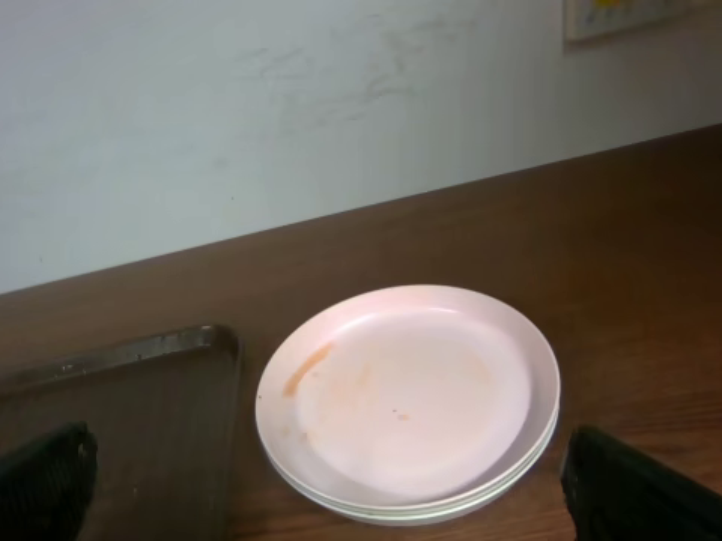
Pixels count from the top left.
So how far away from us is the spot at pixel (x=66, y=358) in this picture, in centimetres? 43.8 cm
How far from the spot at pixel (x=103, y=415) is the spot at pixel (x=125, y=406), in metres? 0.018 m
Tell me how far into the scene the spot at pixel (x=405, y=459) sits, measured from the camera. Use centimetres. 29.1 cm
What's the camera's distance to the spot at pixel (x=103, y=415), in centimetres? 36.8 cm
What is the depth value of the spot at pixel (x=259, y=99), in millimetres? 544 mm
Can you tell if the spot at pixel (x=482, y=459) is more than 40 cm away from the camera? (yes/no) No
